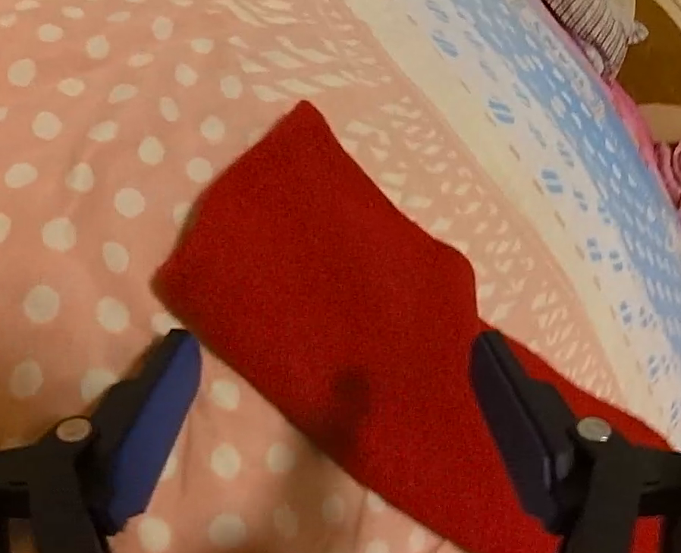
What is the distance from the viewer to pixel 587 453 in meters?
0.069

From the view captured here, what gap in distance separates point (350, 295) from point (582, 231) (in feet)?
0.959

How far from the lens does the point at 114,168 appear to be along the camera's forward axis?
0.118m

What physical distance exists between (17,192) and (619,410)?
343mm

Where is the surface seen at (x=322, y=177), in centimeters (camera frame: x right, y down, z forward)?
(-0.6, -3.4, 15.5)

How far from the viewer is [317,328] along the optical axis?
0.136 meters

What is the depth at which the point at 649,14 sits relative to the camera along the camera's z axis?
117.2 cm

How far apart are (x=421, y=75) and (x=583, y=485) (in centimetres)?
27.0

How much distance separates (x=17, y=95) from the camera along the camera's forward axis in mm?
103

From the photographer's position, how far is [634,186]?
2.244 ft

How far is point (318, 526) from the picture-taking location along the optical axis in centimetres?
11.8

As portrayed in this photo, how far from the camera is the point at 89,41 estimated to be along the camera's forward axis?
124 mm

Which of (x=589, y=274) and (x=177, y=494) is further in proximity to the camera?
(x=589, y=274)

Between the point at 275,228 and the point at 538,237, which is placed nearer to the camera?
the point at 275,228

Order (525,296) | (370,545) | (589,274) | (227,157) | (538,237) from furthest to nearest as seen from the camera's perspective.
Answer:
1. (589,274)
2. (538,237)
3. (525,296)
4. (227,157)
5. (370,545)

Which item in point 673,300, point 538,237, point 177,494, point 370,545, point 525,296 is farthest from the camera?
point 673,300

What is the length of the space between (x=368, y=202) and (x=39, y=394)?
123 mm

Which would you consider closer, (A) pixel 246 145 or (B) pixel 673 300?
(A) pixel 246 145

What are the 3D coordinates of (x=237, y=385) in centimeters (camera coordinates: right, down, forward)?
(-2.7, 3.0, 12.1)

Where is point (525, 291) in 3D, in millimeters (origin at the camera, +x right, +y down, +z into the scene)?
(106, 11, 251)

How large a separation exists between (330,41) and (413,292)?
0.145m

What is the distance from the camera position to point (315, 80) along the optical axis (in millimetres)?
196

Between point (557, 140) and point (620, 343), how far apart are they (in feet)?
0.681
